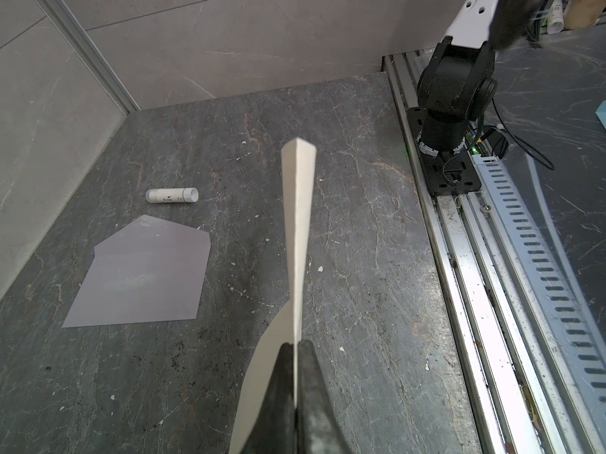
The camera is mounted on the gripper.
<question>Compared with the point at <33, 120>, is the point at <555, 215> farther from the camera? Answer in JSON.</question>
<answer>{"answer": false}</answer>
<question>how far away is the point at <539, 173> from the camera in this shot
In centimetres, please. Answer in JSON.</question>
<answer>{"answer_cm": 37.7}</answer>
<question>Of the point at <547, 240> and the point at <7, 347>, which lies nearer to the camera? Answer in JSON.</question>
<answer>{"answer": "point at <547, 240>"}</answer>
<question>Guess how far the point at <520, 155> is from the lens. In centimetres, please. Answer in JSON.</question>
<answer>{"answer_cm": 39.9}</answer>
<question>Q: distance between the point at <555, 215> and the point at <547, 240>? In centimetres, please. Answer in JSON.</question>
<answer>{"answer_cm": 4.1}</answer>
